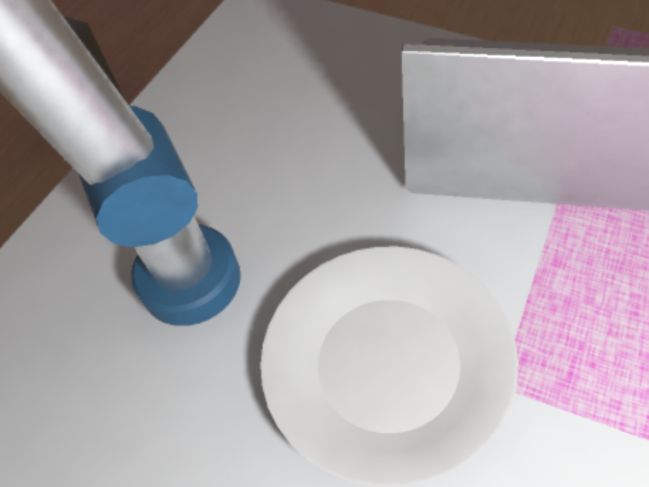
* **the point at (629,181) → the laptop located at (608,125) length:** 0.095 metres
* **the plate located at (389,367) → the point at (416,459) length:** 0.083 metres
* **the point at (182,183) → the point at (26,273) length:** 0.273 metres
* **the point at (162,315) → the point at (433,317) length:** 0.240 metres
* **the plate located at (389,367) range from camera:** 0.543 metres
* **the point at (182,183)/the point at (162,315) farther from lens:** The point at (162,315)
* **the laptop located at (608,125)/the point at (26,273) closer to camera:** The laptop located at (608,125)
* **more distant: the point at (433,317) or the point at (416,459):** The point at (433,317)
